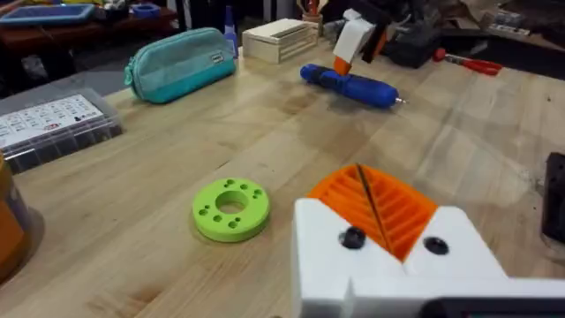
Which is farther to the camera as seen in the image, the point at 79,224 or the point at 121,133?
the point at 121,133

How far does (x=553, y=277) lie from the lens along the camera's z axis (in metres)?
0.334

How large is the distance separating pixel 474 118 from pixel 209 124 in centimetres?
48.4

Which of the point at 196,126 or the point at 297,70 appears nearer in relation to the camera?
the point at 196,126

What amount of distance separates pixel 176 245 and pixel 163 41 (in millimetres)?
402

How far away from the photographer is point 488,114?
24.09 inches

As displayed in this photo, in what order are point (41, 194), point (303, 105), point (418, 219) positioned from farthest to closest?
point (303, 105), point (41, 194), point (418, 219)

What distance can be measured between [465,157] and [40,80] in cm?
295.1

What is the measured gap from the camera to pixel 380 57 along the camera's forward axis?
83.9 cm

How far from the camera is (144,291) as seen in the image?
0.305 meters

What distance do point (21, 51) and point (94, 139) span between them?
104.1 cm

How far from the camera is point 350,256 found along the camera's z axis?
0.128 m

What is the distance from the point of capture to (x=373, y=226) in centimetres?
15.4

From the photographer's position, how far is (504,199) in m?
0.427

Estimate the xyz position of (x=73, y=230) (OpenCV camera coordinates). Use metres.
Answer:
(-0.230, 0.077, 0.359)

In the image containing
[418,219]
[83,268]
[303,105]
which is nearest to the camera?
[418,219]

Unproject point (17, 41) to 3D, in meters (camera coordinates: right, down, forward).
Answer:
(-0.952, -0.435, 1.164)

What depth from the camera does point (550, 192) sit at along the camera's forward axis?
1.373 feet

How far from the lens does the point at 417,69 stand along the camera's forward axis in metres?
0.786

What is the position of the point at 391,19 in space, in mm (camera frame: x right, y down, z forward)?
(168, -214, 485)

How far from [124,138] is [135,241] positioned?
0.718 ft

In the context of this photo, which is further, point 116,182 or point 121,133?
point 121,133

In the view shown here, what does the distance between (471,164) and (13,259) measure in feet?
1.898
